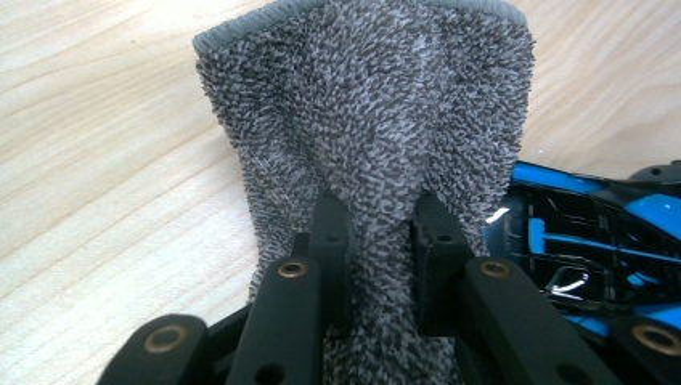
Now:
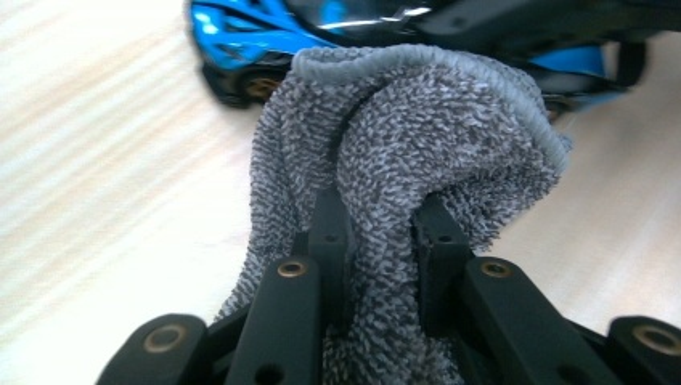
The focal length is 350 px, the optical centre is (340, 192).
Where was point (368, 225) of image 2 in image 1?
moved
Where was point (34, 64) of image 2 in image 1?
[164, 260]
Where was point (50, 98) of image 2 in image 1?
[178, 299]
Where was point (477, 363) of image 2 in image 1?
on the gripper
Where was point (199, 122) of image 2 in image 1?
hidden
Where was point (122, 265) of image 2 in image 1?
out of view
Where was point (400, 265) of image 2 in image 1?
moved
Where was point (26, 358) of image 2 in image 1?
out of view
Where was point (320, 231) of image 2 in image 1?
on the gripper
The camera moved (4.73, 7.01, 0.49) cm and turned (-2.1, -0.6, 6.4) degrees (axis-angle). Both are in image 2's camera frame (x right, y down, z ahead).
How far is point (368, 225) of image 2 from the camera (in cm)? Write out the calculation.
Same point in image 1: it moved, so can't triangulate
Depth ≈ 8.0 cm
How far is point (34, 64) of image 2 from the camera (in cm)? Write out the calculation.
Same point in image 1: (164, 260)
Lens distortion: small
With the camera's turn undone = (164, 260) rotated by (2.1, 0.6, -6.4) degrees = (178, 265)
Parallax in y = 265 − 64 = 201 px
Pixels from centre = 265 − 192 = 73 px
Depth = (focal length × move down − pixels from centre × move ahead) ÷ parallax = (350 × 7.01 − 73 × 0.49) ÷ 201 = (2453.5 − 35.77) ÷ 201 = 2417.73 ÷ 201 = 12.0 cm
